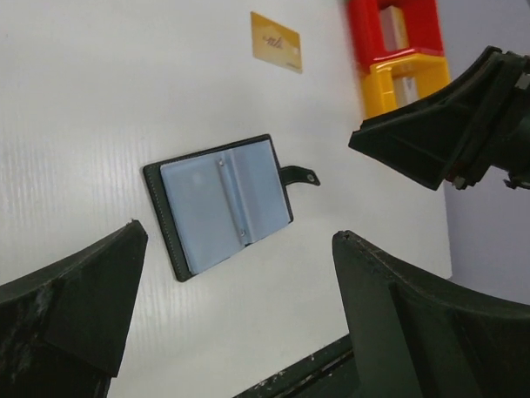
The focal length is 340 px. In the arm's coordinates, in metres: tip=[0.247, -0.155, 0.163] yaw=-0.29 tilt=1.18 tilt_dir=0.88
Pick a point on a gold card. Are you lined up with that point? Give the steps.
Gold card: pixel (275, 42)
Where the gripper would land if lowered vertically: (111, 241)
Gap right in the image ≈ 0.176 m
Gap up in the image ≈ 0.236 m
Image right, in the arm's axes = (cos(yaw), sin(yaw)) = (cos(-0.29), sin(-0.29)) = (0.958, -0.286)
Image up, in the arm's axes = (-sin(yaw), cos(yaw)) = (0.286, 0.958)
Move = gap right × image right + gap up × image up = 0.176 × (0.958, -0.286) + 0.236 × (0.286, 0.958) = (0.236, 0.176) m
Target = tip + move = (0.247, -0.155) + (0.236, 0.176) = (0.483, 0.021) m
Length of the move = √(0.236² + 0.176²) = 0.294 m
Lined up (within 0.02 m)? 0.294 ≥ 0.02, so no
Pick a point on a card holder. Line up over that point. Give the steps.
Card holder: pixel (219, 199)
Where the gripper would land if lowered vertically: (111, 241)
Gap right in the image ≈ 0.093 m
Gap up in the image ≈ 0.040 m
Image right, in the arm's axes = (cos(yaw), sin(yaw)) = (cos(-0.29), sin(-0.29)) = (0.958, -0.286)
Image up, in the arm's axes = (-sin(yaw), cos(yaw)) = (0.286, 0.958)
Move = gap right × image right + gap up × image up = 0.093 × (0.958, -0.286) + 0.040 × (0.286, 0.958) = (0.101, 0.012) m
Target = tip + move = (0.247, -0.155) + (0.101, 0.012) = (0.348, -0.143) m
Length of the move = √(0.101² + 0.012²) = 0.102 m
Already lined up (within 0.02 m)? 0.102 ≥ 0.02, so no
